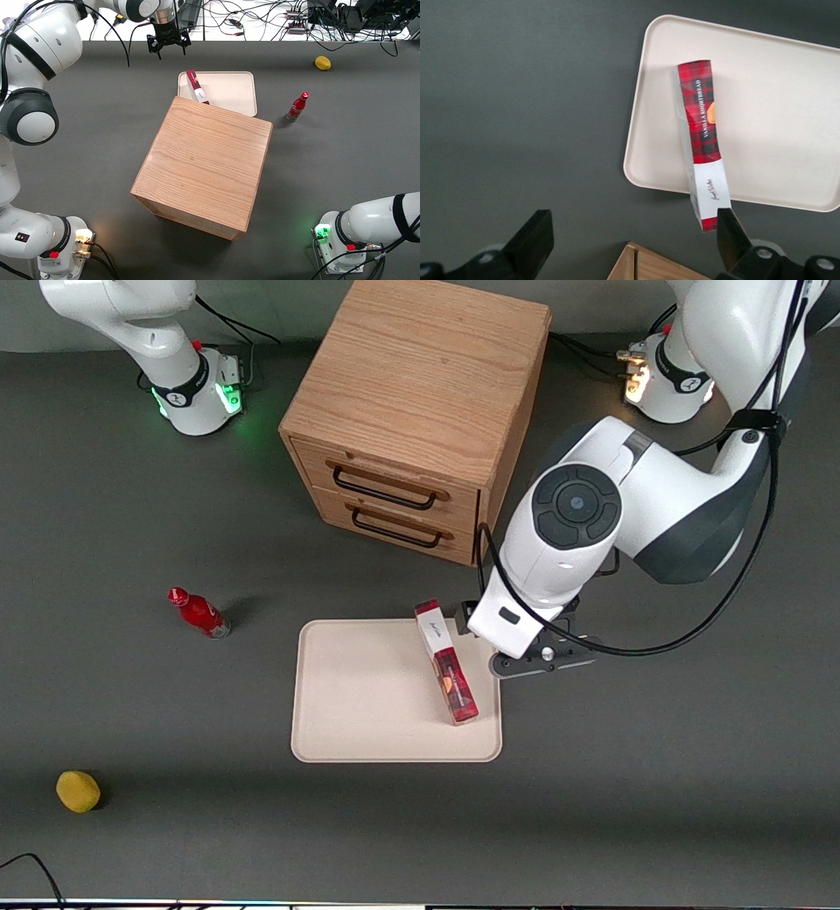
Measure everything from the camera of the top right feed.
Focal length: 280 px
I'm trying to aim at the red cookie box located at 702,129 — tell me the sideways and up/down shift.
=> Right 2.8 in, up 0.5 in
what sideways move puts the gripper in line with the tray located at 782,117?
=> Right 8.6 in
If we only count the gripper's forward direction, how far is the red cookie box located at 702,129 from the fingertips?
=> 6.6 in
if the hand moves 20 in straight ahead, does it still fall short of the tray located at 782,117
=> No
